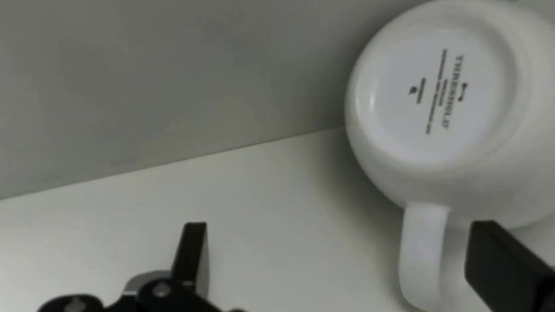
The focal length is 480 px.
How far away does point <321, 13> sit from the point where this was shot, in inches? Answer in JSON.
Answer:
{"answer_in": 6.5}
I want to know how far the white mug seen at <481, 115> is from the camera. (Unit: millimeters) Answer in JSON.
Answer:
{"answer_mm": 175}
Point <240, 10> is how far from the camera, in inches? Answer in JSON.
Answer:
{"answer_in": 5.4}
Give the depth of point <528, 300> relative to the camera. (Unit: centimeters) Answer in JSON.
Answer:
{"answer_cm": 13.0}
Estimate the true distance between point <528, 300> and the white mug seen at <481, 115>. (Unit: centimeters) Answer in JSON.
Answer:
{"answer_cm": 6.9}
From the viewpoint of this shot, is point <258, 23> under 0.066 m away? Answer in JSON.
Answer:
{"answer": false}
